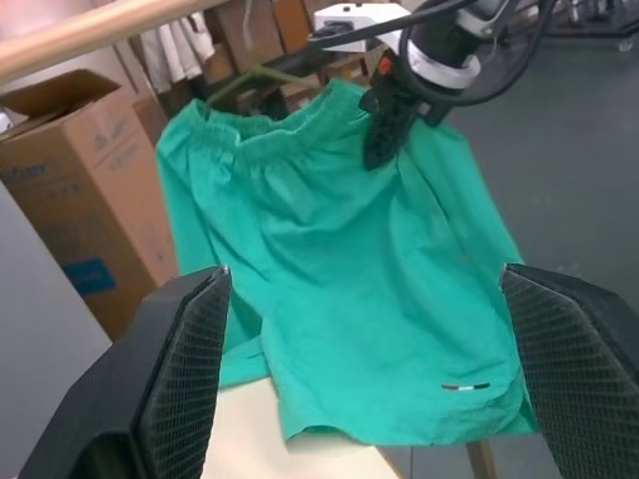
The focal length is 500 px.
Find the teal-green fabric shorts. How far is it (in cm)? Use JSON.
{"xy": [369, 305], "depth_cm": 45.9}
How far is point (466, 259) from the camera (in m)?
0.43
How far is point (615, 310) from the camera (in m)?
0.07
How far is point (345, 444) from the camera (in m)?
0.36
